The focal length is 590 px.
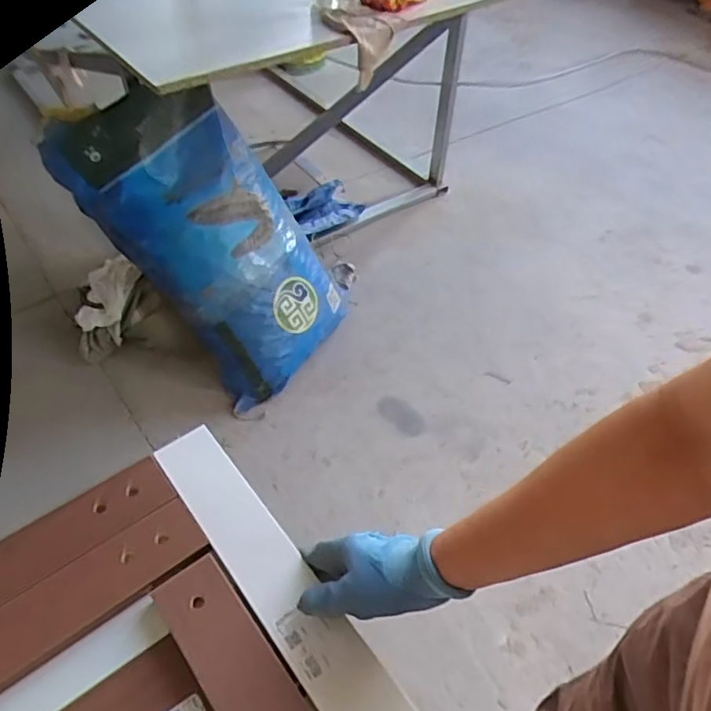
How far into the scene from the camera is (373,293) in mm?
1922

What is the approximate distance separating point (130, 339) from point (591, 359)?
137.1 cm

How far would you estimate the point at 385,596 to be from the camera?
449 millimetres

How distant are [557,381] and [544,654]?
0.777 metres

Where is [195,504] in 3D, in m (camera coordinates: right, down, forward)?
(-0.154, 0.144, 0.570)

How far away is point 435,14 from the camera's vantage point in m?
1.485

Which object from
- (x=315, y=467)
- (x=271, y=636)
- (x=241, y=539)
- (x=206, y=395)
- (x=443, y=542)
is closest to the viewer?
(x=443, y=542)

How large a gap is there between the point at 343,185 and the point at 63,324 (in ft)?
3.599

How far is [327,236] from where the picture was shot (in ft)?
6.805

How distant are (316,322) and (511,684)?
0.992m

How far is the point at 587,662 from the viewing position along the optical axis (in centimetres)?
121.0

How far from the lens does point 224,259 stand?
4.772 ft

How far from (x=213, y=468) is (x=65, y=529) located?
5.61 inches

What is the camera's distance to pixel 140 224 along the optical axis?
137.4 centimetres

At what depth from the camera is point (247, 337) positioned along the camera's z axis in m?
1.533

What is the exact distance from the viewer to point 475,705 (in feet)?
3.788

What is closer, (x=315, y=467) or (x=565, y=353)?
(x=315, y=467)

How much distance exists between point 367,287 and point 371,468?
0.651 metres

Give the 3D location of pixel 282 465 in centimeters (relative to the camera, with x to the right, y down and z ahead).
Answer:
(-18.5, 27.8, 148.5)

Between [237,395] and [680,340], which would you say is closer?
[237,395]

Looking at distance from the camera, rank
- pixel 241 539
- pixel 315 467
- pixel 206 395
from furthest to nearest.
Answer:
pixel 206 395, pixel 315 467, pixel 241 539

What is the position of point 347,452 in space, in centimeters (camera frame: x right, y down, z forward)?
(-2.1, 24.9, 151.8)

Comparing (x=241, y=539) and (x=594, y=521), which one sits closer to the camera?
(x=594, y=521)
